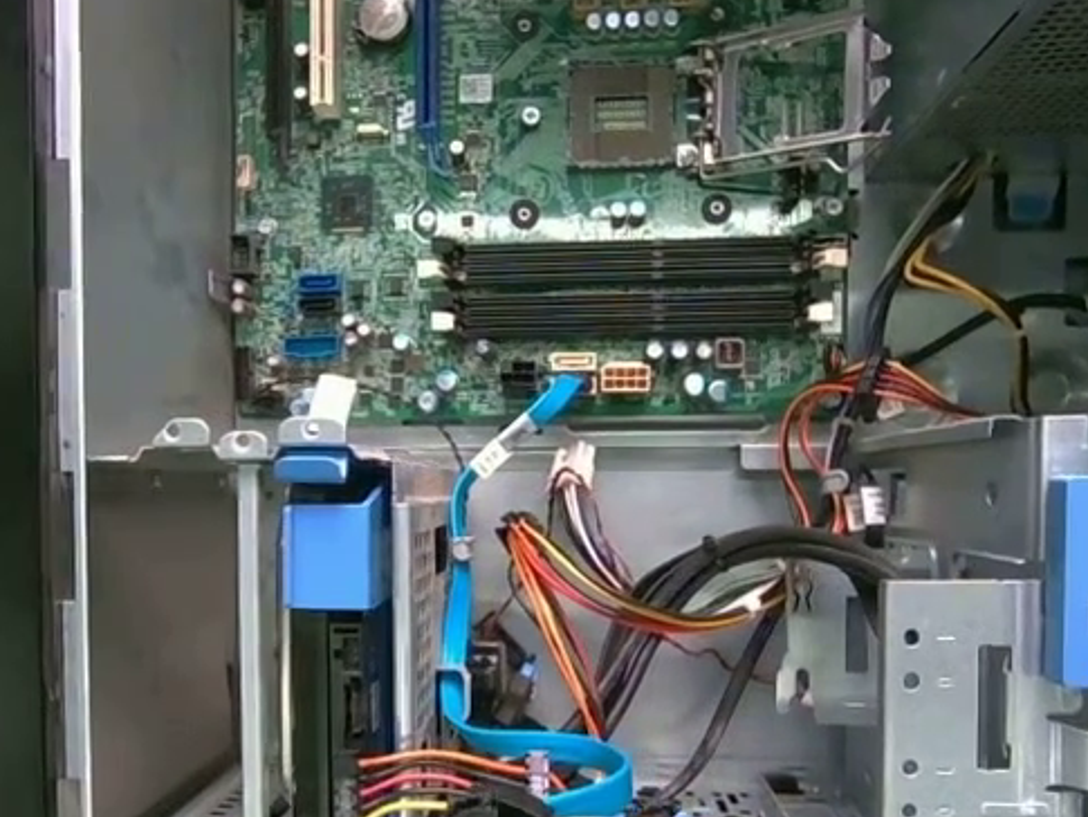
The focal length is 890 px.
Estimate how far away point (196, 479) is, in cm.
34.6
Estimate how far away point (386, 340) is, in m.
0.365
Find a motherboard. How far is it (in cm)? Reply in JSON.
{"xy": [521, 173], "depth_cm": 35.8}
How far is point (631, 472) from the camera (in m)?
0.366
